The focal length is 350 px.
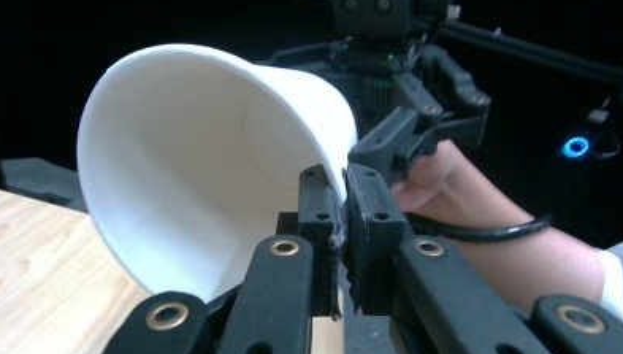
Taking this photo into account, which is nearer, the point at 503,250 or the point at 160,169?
the point at 160,169

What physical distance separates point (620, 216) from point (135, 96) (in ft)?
4.915

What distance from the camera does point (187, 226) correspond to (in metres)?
0.168

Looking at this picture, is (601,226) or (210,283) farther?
(601,226)

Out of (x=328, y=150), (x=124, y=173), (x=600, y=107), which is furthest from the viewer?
(x=600, y=107)

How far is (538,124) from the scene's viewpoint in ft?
3.459

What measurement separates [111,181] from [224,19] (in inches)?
40.34

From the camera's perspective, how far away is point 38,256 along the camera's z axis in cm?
36.7

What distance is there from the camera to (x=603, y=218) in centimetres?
115.4

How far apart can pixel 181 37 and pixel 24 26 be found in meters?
0.553

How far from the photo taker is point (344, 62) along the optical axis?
20.0cm

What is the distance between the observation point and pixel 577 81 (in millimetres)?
933

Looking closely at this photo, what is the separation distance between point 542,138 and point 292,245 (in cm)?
123.6

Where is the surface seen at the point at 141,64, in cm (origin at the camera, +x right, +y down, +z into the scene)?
(-5.5, -3.6, 11.0)

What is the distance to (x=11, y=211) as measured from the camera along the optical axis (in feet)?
1.373

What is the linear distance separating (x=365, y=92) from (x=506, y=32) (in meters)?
0.974

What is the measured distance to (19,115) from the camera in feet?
4.169

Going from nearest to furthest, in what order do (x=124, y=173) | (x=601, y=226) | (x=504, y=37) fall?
(x=124, y=173), (x=504, y=37), (x=601, y=226)

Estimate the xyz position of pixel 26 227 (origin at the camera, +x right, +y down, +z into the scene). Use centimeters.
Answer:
(-34.2, 6.1, 40.1)

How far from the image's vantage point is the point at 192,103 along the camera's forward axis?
0.489ft

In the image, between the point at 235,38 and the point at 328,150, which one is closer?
the point at 328,150

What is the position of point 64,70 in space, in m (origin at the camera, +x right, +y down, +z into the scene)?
(-0.861, -0.370, 1.177)

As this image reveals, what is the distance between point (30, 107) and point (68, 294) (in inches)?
50.16
